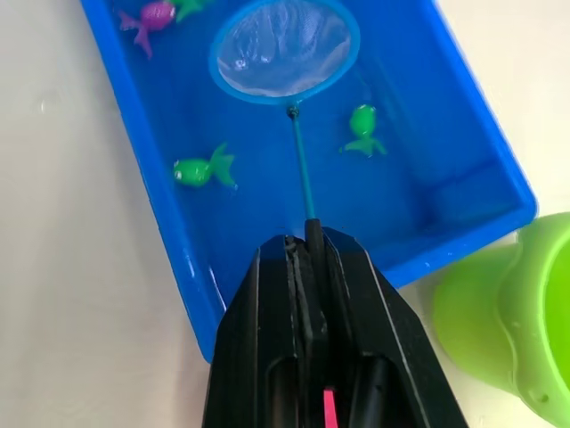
**Question:** what depth is the point at (200, 171) at
I need it in metres.
**Answer:** About 0.20 metres.

**Question:** Depth estimate for the point at (60, 94), please. I need it in metres.
**Answer:** It's 0.23 metres away.

**Question:** How much distance separates the camera from the point at (121, 394)? I need it in metres.
**Answer:** Around 0.20 metres.

**Question:** Please estimate how far the point at (200, 171) lies from the point at (527, 219). I need it in metres.
**Answer:** ~0.18 metres

**Question:** the depth at the point at (133, 320)? I need it in metres.
**Answer:** Approximately 0.21 metres.

**Question:** Kindly provide the distance between the point at (121, 394) and the point at (133, 320). I need it in metres.
**Answer:** Somewhere around 0.04 metres.

